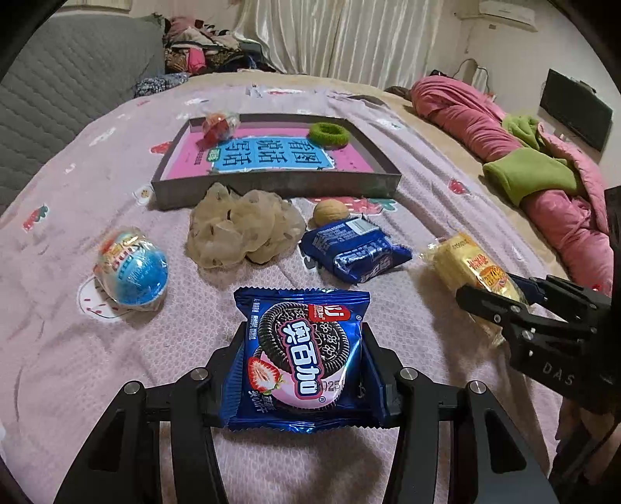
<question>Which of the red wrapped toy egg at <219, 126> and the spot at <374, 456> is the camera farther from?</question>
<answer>The red wrapped toy egg at <219, 126>.</answer>
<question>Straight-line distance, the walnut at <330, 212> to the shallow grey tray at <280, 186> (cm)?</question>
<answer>Roughly 7.6 centimetres.</answer>
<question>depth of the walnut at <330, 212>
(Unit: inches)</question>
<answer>Roughly 8.5 inches.</answer>
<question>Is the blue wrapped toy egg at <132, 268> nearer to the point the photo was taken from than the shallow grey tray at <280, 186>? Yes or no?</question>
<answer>Yes.</answer>
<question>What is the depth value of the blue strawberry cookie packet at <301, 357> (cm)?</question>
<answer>Roughly 9.5 centimetres.</answer>
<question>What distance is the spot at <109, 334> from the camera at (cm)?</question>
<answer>Roughly 12.2 centimetres.</answer>
